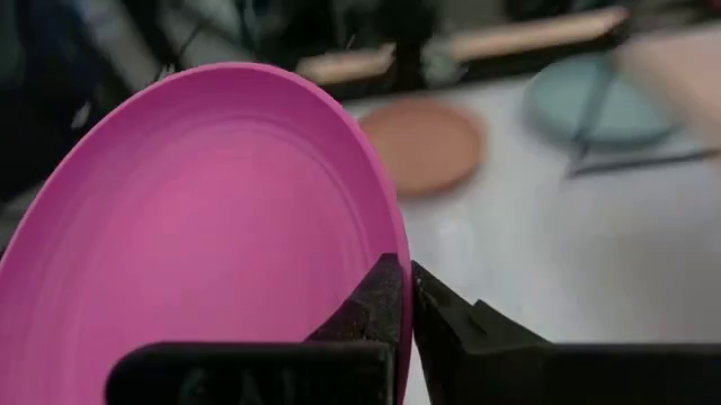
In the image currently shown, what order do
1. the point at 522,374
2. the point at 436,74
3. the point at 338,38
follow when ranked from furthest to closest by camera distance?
the point at 338,38 > the point at 436,74 > the point at 522,374

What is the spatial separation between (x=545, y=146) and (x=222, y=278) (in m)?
0.414

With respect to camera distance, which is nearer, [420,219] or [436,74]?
[420,219]

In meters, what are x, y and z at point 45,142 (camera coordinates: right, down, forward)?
(-0.546, -0.108, 0.623)

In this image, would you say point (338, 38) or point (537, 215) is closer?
point (537, 215)

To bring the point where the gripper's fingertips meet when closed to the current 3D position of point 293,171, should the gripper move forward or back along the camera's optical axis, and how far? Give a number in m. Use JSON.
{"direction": "forward", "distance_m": 0.039}

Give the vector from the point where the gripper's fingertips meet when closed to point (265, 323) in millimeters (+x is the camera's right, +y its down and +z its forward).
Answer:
(-47, 26, 29)

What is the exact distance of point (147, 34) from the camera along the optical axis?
1.673 feet

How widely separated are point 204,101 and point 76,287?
0.103 meters

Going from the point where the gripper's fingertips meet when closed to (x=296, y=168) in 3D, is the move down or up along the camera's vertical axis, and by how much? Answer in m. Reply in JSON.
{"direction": "up", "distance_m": 0.033}

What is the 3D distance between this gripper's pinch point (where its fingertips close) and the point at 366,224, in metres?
0.026

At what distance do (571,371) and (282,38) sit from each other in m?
2.911

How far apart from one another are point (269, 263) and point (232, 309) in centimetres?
2.4

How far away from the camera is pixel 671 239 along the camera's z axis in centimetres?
32.9

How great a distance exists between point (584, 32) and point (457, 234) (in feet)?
1.507

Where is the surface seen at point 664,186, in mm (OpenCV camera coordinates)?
(308, -19, 368)

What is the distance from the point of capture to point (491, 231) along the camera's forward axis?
0.371m

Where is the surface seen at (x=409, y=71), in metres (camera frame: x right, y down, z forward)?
(0.074, -0.210, 0.571)

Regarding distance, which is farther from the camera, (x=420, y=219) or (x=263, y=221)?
(x=420, y=219)

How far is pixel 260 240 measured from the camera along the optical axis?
0.148 m

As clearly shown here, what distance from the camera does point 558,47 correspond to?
1.866 ft

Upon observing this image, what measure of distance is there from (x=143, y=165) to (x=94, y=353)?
0.085 m

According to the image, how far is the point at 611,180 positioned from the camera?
0.385 meters

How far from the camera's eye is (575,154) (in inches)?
16.49

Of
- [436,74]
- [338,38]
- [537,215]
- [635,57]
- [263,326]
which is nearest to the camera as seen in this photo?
[263,326]

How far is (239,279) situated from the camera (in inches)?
5.79

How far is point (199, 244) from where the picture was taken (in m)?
0.157
